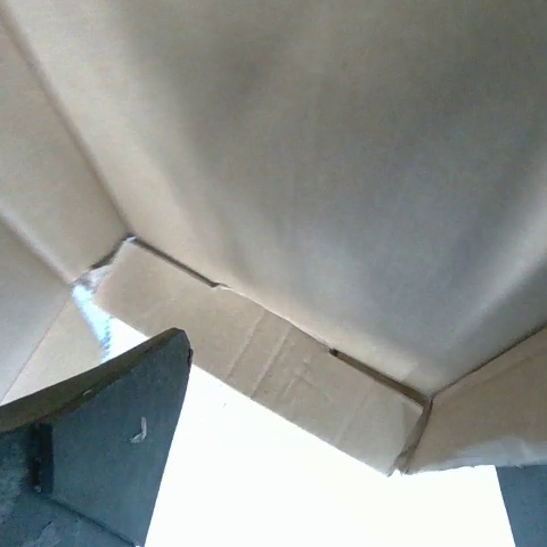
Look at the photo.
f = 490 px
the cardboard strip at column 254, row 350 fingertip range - 0.05 m
